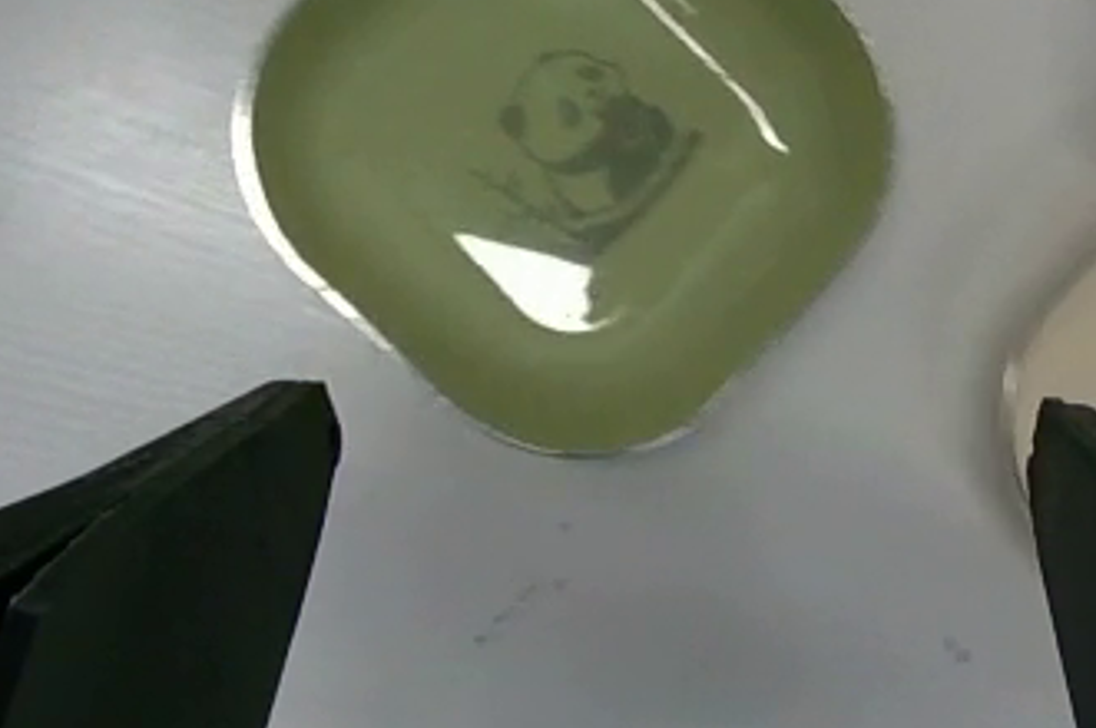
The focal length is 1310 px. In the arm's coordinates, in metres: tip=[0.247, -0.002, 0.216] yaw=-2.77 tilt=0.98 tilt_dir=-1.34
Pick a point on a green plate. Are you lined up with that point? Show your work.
Green plate: at (567, 130)
Going straight down, the gripper lands at: (551, 400)
Error right in the image ≈ 0.005 m
Error up in the image ≈ 0.072 m
Image right, in the arm's axes = (cos(yaw), sin(yaw)) = (cos(-2.77), sin(-2.77)) = (-0.932, -0.363)
Image up, in the arm's axes = (-sin(yaw), cos(yaw)) = (0.363, -0.932)
Move = error right × image right + error up × image up = 0.005 × (-0.932, -0.363) + 0.072 × (0.363, -0.932) = (0.021, -0.069) m
Target = tip + move = (0.247, -0.002) + (0.021, -0.069) = (0.268, -0.071) m
Length of the move = √(0.021² + (-0.069)²) = 0.072 m
Lined up (within 0.02 m)? 0.072 ≥ 0.02, so no
